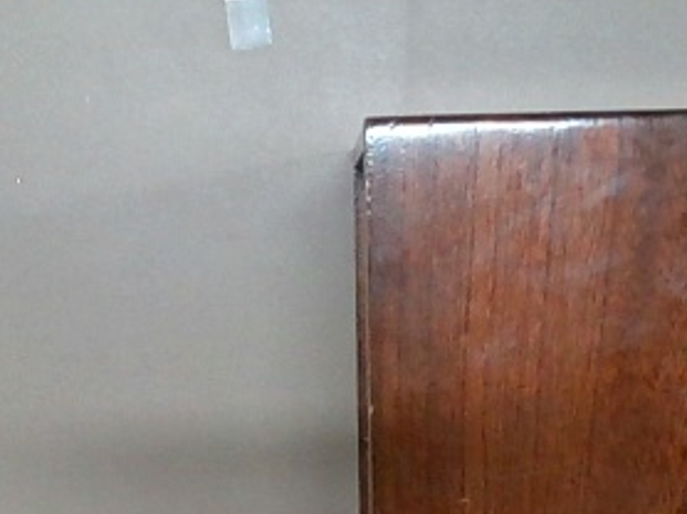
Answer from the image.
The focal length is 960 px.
The camera sees the surface at 633,362 at a depth of thirty-eight centimetres.
Of the pair the surface at 535,248 and the surface at 248,144, the one farther out is the surface at 248,144.
The photo places the surface at 176,63 at a depth of fifty-eight centimetres.
The camera sees the surface at 147,391 at a depth of fifty-nine centimetres.
The distance separating the surface at 282,28 and the surface at 176,63 is roughly seven centimetres.
